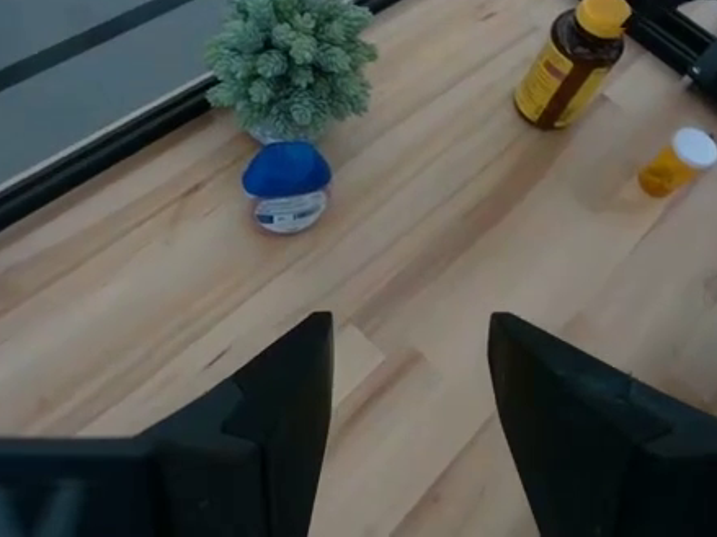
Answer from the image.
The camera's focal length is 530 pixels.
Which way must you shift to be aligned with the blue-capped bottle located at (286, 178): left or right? Left.
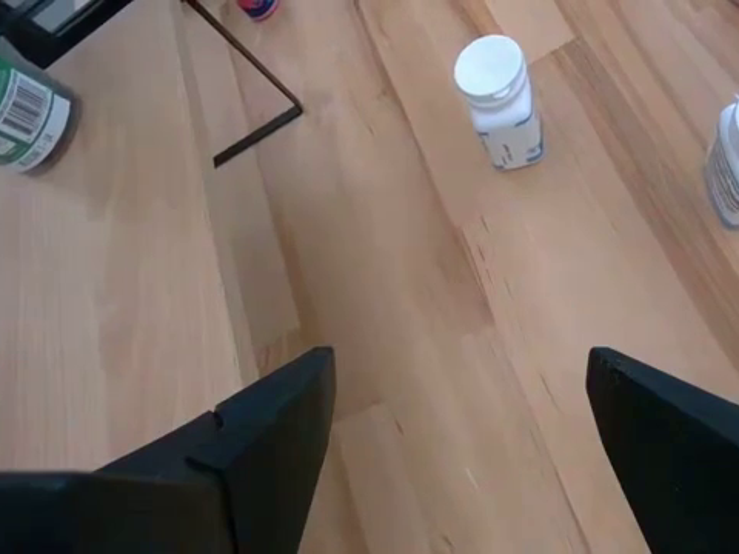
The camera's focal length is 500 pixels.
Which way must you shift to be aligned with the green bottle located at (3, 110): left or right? Left.
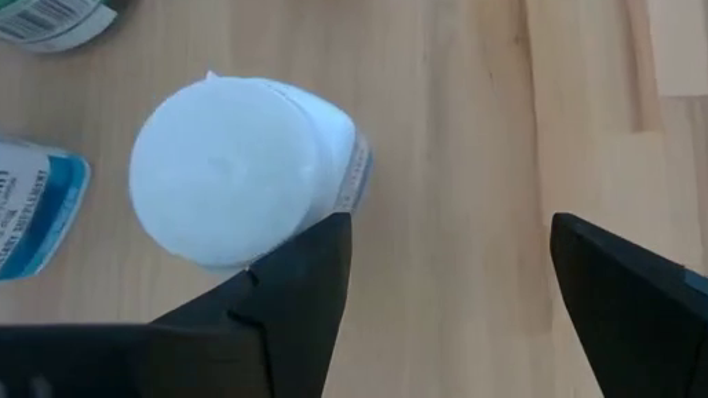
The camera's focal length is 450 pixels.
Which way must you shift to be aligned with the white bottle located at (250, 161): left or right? Left.
